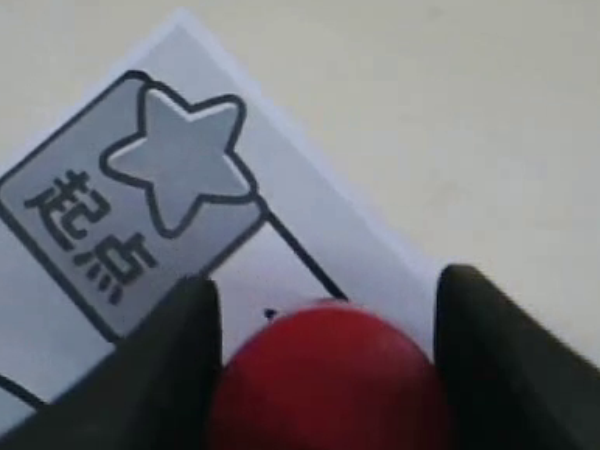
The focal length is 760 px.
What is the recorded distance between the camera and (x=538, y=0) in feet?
0.646

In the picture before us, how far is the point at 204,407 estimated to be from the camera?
0.350ft

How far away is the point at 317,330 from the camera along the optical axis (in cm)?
11.2

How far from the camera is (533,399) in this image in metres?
0.080

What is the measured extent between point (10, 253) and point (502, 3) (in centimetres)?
14.0

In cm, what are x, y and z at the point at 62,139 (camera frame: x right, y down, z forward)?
(-6.0, -2.2, 19.3)

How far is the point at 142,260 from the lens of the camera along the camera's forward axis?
19.0 centimetres

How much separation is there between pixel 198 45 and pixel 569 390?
141 millimetres

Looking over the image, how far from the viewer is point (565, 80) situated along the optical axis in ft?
0.639

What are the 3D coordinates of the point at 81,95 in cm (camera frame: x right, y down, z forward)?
(-5.6, -3.3, 19.4)

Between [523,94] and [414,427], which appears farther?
[523,94]

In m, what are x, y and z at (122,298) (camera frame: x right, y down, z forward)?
(-0.043, 0.018, 0.190)

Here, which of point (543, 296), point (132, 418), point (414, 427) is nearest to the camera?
point (132, 418)

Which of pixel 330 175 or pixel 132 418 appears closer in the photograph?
pixel 132 418

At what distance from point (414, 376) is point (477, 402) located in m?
0.015

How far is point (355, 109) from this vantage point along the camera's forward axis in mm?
194

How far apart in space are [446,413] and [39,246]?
11.8 centimetres

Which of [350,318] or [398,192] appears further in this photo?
[398,192]

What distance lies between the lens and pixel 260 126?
0.193m

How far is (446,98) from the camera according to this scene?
0.637 feet

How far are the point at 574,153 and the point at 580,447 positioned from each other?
0.137m

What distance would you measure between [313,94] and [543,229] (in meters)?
0.066

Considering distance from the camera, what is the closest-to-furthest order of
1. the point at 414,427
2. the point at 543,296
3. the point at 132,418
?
the point at 132,418 < the point at 414,427 < the point at 543,296
